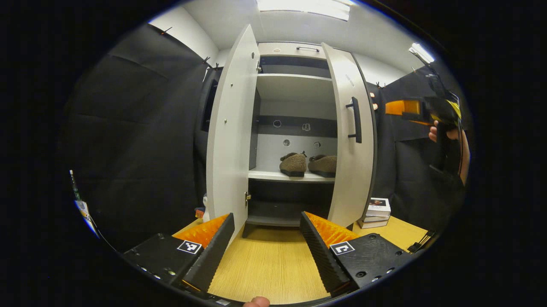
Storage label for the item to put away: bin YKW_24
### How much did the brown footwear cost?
Can't tell from the photo.

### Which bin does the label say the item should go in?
The item should go in bin YKW_24.

### Which object has the greater depth, the spot at (357, 227) or the spot at (177, 157)?
spot at (177, 157)

### Which of the spot at (216, 178) or the spot at (325, 191) is the shorter distance from the camera?
spot at (216, 178)

### How far is the cabinet seen at (295, 87) from me, looking through this camera in centimetres? Digits only.
55.6

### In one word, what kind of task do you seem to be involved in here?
Storage

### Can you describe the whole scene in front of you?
A pale cabinet stands with its doors open on a wood-toned surface, and a pair of brown shoes sits on one of its shelves. Black sheets hang on both sides, and a person's hand is near a black and orange device on the right. Two black and orange gripper fingers with square markers reach in from the bottom.

